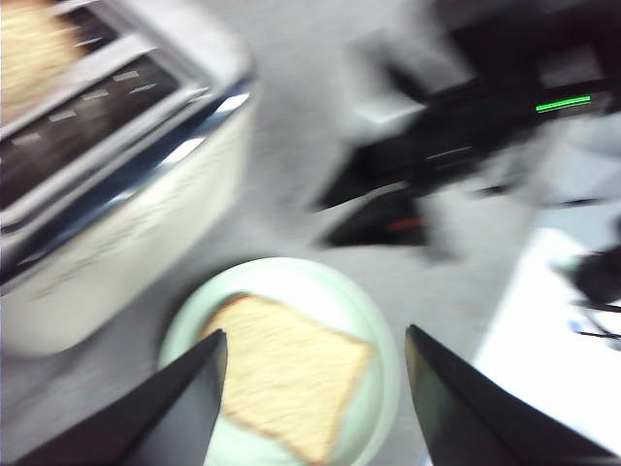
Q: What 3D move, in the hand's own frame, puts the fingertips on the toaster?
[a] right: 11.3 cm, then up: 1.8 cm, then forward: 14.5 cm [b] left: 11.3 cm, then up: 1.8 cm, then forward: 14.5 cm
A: [b] left: 11.3 cm, then up: 1.8 cm, then forward: 14.5 cm
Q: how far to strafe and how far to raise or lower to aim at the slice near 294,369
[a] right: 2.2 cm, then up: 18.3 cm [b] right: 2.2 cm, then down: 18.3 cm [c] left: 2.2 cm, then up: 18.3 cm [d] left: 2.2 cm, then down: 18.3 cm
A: [d] left: 2.2 cm, then down: 18.3 cm
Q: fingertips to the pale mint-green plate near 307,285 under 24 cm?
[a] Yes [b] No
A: [b] No
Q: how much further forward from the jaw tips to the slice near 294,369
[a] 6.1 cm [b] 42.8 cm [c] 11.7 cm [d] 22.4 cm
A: [d] 22.4 cm
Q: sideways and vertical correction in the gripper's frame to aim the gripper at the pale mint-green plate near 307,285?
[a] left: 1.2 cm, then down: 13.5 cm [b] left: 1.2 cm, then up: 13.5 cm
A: [a] left: 1.2 cm, then down: 13.5 cm
